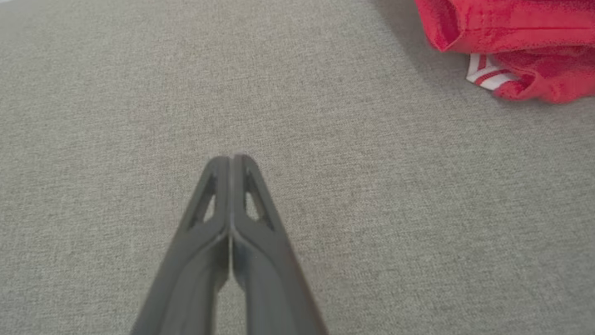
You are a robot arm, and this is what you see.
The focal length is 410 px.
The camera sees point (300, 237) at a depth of 0.180 meters.
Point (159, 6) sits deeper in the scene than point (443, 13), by 0.120 meters.
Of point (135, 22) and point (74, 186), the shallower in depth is point (74, 186).
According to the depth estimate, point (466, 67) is 0.232 meters from the camera.
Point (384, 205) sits 0.186 meters from the camera.
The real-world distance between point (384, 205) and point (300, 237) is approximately 0.040 meters.
